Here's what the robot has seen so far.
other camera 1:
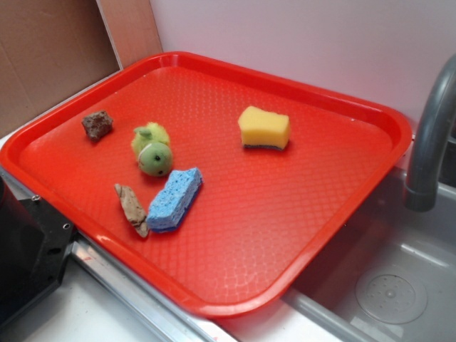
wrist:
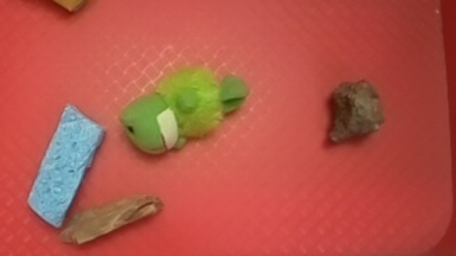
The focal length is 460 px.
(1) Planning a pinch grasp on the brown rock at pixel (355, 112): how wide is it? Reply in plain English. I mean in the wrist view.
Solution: About 3.2 cm, judging by the image.
